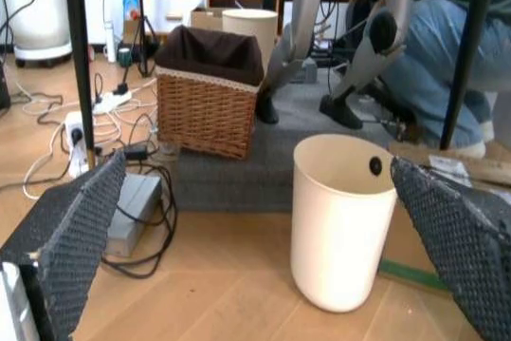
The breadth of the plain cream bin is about 20.0 cm.
